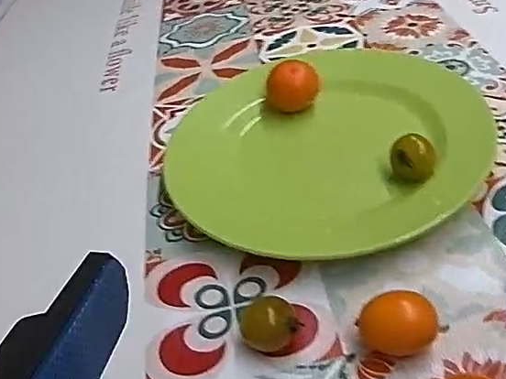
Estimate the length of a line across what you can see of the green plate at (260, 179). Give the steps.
True size ≈ 21.7 cm
Edge pixels: (169, 194), (491, 117)
Size in pixels = sqrt((491 - 169)^2 + (194 - 117)^2) = 331 px
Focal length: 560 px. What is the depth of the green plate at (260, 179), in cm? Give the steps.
Depth = focal length * true size / size in pixels = 560 * 21.7 / 331 = 36.7 cm
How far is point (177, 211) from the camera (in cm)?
36.0
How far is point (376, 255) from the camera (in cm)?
30.9
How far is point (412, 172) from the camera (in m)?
0.336
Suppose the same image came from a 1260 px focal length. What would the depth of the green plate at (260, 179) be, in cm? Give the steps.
Depth = focal length * true size / size in pixels = 1260 * 21.7 / 331 = 82.6 cm
